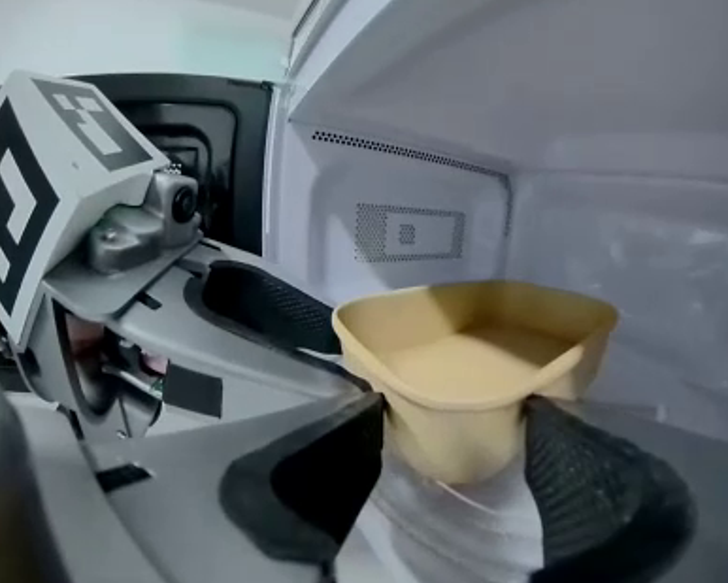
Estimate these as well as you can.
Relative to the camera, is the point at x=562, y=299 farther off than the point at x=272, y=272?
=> no
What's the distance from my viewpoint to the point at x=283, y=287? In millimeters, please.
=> 176
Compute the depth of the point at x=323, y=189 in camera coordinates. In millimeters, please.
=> 215
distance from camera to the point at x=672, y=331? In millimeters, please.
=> 156
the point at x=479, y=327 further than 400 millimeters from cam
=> no
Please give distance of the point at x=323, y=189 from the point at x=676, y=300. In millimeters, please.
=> 316
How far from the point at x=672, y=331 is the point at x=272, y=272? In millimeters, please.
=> 324
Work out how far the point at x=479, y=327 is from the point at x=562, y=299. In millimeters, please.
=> 57
